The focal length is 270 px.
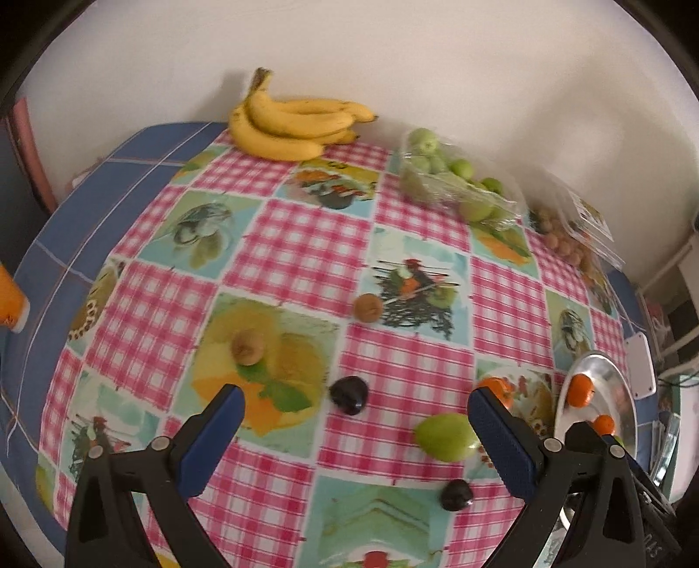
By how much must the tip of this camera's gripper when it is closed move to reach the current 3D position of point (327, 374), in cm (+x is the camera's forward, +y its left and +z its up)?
(7.4, 2.1, -1.8)

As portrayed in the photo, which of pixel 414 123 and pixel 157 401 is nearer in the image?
pixel 157 401

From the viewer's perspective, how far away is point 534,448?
61 millimetres

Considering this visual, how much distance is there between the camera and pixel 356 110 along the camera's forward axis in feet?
1.037

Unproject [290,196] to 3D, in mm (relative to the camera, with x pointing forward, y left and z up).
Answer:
(288, 74, 129)

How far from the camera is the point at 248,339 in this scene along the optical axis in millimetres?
184

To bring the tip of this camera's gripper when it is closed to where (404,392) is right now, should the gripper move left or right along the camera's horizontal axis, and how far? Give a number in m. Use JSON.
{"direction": "right", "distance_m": 0.042}

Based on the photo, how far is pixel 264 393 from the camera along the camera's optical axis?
18.8 centimetres

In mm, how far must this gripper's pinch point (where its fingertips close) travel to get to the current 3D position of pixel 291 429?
87

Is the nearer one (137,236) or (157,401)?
(157,401)

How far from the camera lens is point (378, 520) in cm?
15.3

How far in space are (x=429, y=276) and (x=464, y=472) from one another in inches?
7.57

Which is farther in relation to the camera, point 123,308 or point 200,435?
point 123,308

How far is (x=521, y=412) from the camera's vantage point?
0.214 m

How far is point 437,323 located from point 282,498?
0.201 meters

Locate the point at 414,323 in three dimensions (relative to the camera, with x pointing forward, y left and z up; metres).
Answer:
(0.240, -0.055, -0.015)

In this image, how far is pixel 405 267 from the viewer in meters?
0.269

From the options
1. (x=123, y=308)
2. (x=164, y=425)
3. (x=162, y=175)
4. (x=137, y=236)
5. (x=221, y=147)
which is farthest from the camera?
(x=221, y=147)

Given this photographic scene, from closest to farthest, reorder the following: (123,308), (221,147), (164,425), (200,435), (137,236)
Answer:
(200,435) < (164,425) < (123,308) < (137,236) < (221,147)

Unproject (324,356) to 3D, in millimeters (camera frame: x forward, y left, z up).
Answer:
(212, 23, -39)

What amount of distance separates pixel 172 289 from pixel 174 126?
439mm

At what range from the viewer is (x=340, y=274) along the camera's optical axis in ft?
0.824

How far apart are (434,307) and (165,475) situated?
24.5 centimetres

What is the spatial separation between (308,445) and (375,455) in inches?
2.00

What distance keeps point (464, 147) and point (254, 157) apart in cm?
33.3

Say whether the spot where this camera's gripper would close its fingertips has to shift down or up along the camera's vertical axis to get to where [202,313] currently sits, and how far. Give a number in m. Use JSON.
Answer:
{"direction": "up", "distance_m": 0.029}

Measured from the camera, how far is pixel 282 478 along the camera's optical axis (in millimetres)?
159
